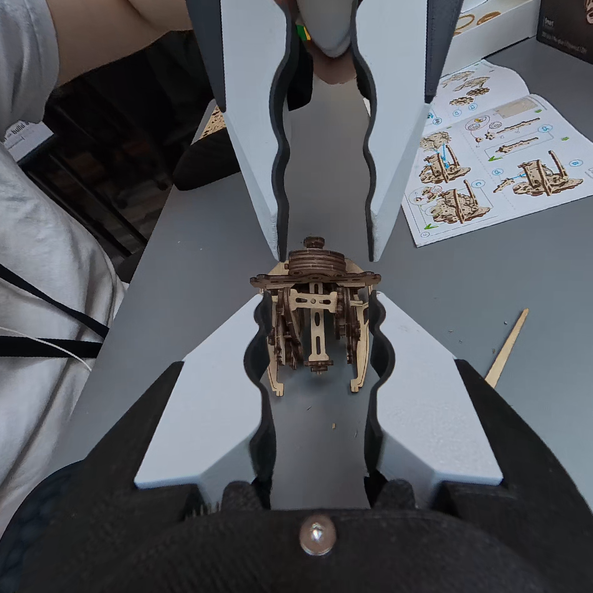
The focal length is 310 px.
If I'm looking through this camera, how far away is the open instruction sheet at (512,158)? ~9.6in
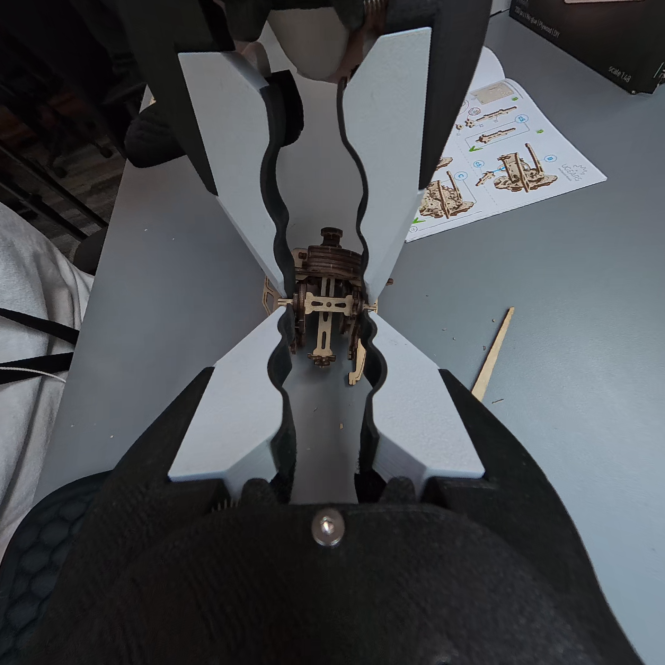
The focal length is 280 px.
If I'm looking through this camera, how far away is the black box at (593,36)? ~9.1in
